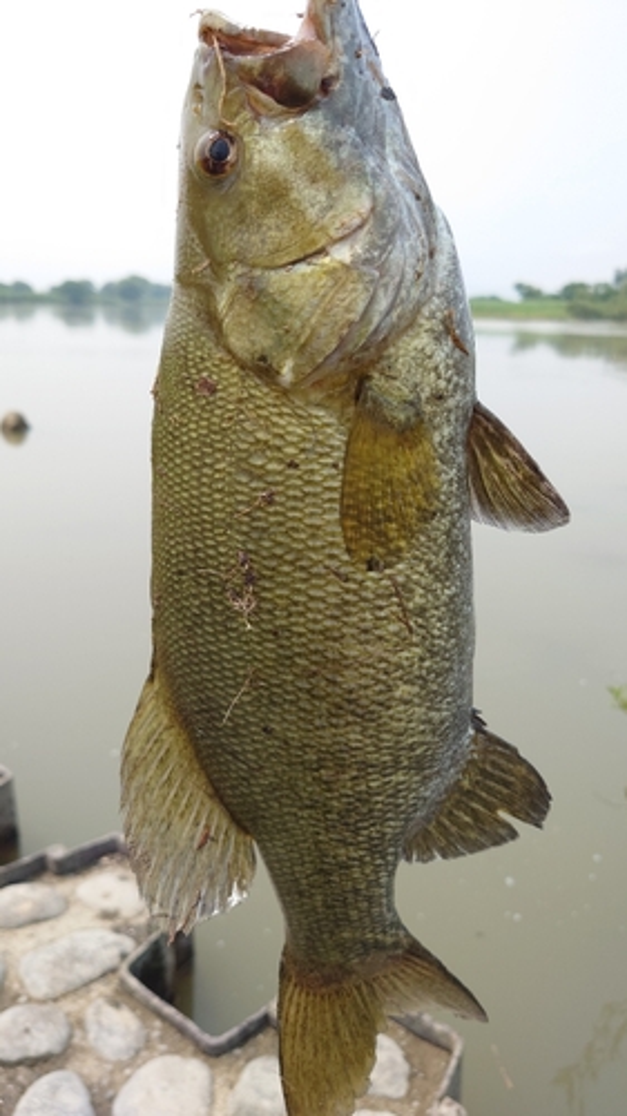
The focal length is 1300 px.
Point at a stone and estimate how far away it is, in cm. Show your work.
Position in the image: (72, 963)
Endpoints: (23, 983), (132, 940)
Size in the image = √((132 - 23)² + (983 - 940)²) = 117 px
Real size ≈ 20.0 cm
Depth = focal length · real size / size in the image = 1300 · 20.0 / 117 = 222.2 cm
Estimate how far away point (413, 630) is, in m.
1.04
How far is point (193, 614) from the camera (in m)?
1.05
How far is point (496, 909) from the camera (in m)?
2.67
